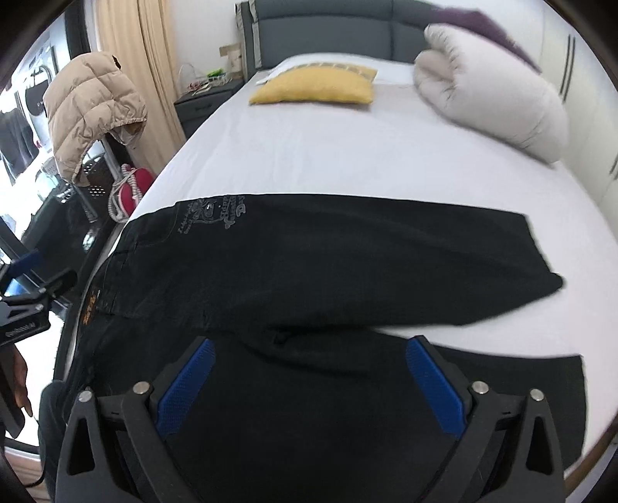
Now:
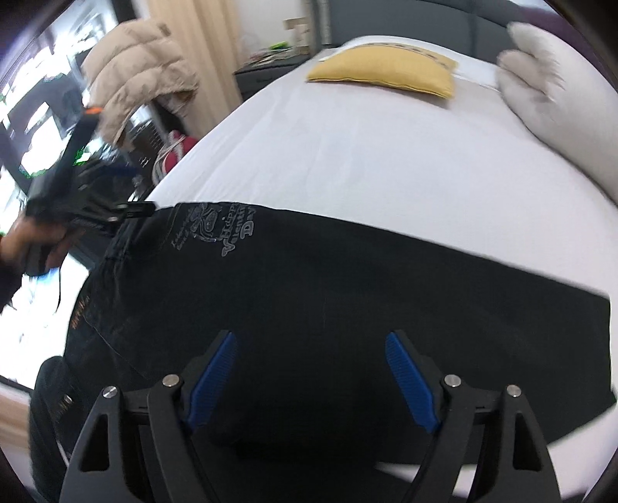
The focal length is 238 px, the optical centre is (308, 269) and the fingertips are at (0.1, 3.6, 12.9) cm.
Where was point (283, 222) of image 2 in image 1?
[268, 202]
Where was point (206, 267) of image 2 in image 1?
[215, 237]
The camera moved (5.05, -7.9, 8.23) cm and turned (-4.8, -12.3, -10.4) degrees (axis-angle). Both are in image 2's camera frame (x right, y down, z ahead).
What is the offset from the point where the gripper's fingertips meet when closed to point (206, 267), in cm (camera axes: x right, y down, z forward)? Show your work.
Same point in image 1: (215, 237)
Lens distortion: small
With the camera's turn undone = (215, 237) rotated by (4.8, 12.3, 10.4) degrees = (277, 208)
Parallax in x = 277 − 206 = 71 px
Pixels from centre = 277 − 308 = -31 px
Depth = (focal length × move right − pixels from centre × move ahead) ÷ parallax = (238 × 5.05 − (-31) × 8.23) ÷ 71 = (1201.9 − (-255.13)) ÷ 71 = 1457.03 ÷ 71 = 20.5 cm
Right of the camera ≈ -9.5 cm
Down from the camera ≈ -0.2 cm
From the fingertips = (right, down, depth) − fingertips = (-9.5, -0.2, 20.5) − (0.1, 3.6, 12.9) = (-9.6, -3.8, 7.6) cm
Between the fingers? no
